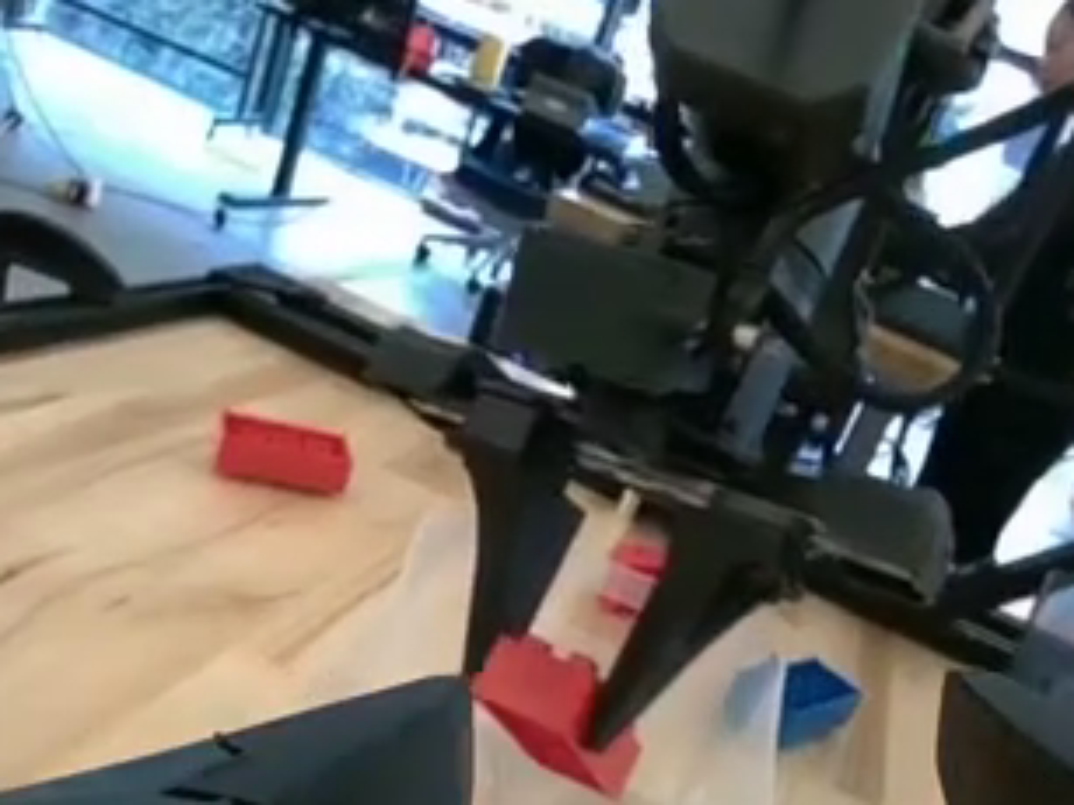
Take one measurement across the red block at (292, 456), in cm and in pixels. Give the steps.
Actual span: about 6.4 cm
Edge pixels: (221, 442), (351, 468)
Span in the image = sqrt((351 - 221)^2 + (468 - 442)^2) = 133 px
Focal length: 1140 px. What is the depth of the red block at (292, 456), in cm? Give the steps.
Distance from the camera = focal length * actual span / span in the image = 1140 * 6.4 / 133 = 54.9 cm
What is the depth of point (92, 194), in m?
3.69
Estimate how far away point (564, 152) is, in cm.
378.1
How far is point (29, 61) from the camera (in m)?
4.62
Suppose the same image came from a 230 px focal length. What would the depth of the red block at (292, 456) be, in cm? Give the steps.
Distance from the camera = focal length * actual span / span in the image = 230 * 6.4 / 133 = 11.1 cm
